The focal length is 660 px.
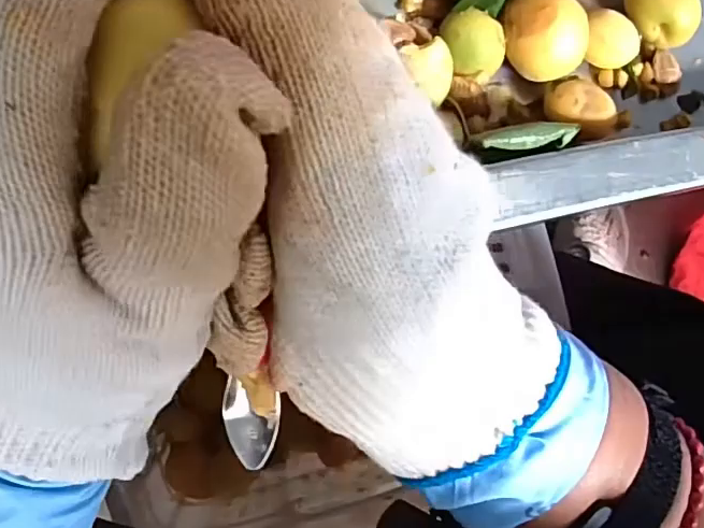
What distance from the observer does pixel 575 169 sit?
276 mm

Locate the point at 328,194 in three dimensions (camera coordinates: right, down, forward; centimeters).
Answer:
(-0.4, -1.3, 12.4)

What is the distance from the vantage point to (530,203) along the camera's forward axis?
272 millimetres

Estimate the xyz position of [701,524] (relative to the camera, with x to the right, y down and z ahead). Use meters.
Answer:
(0.114, 0.073, 0.175)

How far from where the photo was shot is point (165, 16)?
0.112 metres

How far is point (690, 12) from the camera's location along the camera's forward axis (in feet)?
1.020

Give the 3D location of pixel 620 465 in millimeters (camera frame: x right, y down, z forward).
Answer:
(76, 51, 166)

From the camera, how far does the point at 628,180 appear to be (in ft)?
0.916

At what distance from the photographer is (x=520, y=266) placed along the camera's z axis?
0.497m

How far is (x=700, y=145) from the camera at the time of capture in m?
0.288

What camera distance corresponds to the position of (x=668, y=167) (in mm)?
283

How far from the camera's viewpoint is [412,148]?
0.125m
